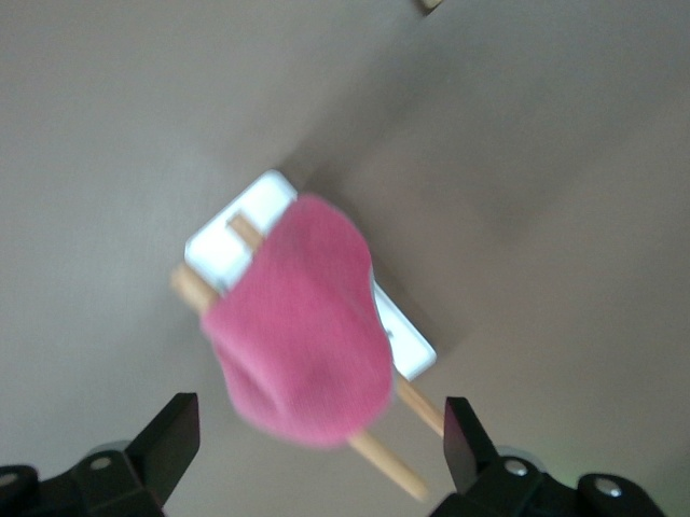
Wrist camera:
Operator: Do you need to move left to be aligned with the fabric located at 298,336?
Robot: Yes.
Operator: What vertical jog, in the gripper's own frame, puts the fingertips in line with the fabric located at 298,336?
Robot: Up by 1.2 cm.
Operator: Would the gripper still be short of the fabric located at 298,336 after advancing 4.3 cm in the direction it points?
Robot: Yes.
